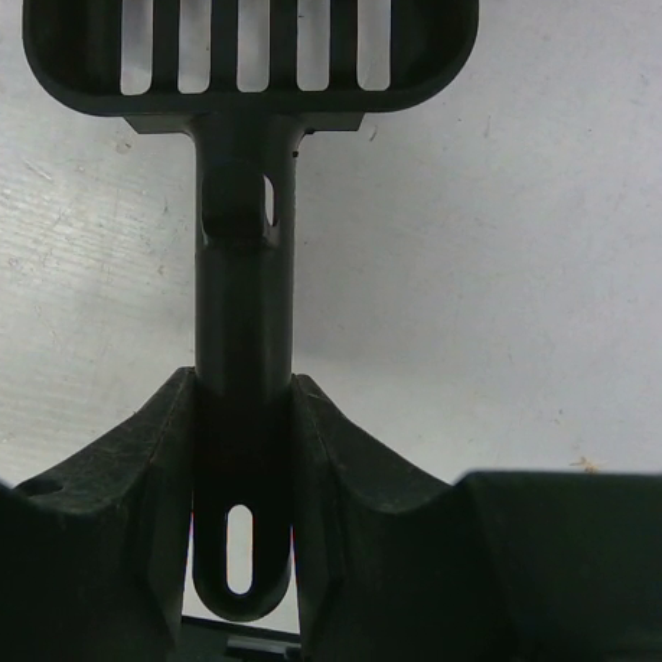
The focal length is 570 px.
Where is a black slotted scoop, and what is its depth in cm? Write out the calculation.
Location: (247, 134)
Edge pixels: (250, 91), (250, 619)
Size in the image = 619 - 91 = 528 px
Physical size ≈ 11.5 cm
Depth = focal length · physical size / size in the image = 570 · 11.5 / 528 = 12.4 cm
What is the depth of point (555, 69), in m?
0.183
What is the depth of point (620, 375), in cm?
22.9
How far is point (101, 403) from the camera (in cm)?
21.4
